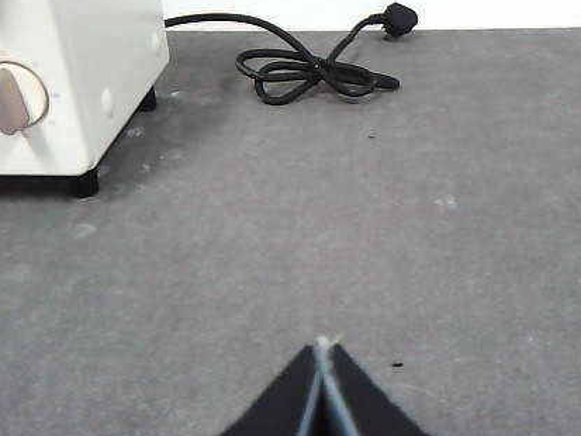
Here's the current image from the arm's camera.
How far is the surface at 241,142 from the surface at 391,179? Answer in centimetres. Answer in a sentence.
The segment joining the surface at 241,142 and the surface at 391,179 has a length of 12.4 cm.

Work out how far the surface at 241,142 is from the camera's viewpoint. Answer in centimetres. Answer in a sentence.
From the viewpoint of this photo, the surface at 241,142 is 49.1 cm away.

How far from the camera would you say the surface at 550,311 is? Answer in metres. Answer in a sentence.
Relative to the camera, the surface at 550,311 sits at a depth of 0.315 m.

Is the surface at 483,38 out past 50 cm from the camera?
yep

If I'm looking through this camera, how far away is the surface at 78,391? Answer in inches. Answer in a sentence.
In camera coordinates, the surface at 78,391 has a depth of 11.0 in.

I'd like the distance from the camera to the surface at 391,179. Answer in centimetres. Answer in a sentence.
The distance from the camera to the surface at 391,179 is 43.7 cm.

